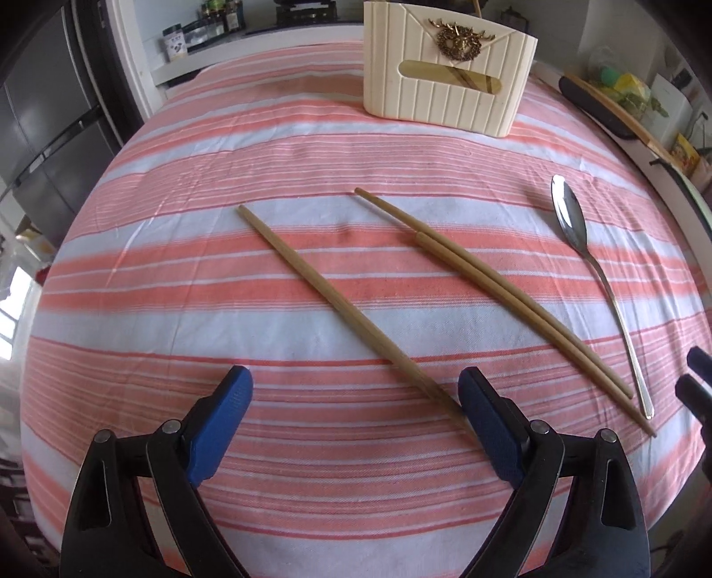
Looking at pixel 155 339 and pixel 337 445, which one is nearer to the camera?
pixel 337 445

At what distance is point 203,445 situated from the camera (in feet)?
0.213

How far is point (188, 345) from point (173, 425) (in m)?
0.065

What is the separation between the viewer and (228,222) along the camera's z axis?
0.536ft

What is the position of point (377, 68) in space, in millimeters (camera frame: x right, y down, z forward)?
(22, -205, 186)

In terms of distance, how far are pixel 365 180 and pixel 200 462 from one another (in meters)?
0.184

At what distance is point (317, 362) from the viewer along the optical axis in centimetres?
12.2

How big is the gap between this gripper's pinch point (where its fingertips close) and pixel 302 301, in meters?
0.040

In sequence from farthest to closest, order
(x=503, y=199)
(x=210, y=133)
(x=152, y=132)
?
(x=152, y=132), (x=210, y=133), (x=503, y=199)

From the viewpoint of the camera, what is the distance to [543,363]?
0.386 ft

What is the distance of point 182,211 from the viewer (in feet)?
0.560

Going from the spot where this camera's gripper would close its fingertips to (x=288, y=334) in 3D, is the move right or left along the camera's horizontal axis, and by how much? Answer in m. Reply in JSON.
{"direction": "left", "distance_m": 0.031}

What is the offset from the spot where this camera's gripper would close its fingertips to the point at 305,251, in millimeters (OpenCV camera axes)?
(-27, -59, 21)

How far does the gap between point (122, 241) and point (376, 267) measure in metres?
0.200

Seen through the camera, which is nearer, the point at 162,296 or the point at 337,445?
the point at 337,445

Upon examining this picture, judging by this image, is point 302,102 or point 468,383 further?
point 302,102

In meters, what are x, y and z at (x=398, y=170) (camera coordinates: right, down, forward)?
(0.033, -0.090, 0.186)

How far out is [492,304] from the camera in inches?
5.32

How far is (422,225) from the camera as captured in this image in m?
0.155

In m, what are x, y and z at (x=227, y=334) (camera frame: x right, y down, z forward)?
(-0.063, 0.020, 0.127)

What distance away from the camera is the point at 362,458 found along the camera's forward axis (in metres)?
0.101

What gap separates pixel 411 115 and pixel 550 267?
0.188m

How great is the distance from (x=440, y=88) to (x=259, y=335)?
0.251 m

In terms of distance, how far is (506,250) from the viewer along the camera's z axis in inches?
6.00

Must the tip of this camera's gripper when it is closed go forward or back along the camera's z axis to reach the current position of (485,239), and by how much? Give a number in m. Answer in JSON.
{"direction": "forward", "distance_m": 0.026}

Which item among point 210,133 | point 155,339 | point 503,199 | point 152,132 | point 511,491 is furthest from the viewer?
point 152,132

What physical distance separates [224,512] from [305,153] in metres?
0.239
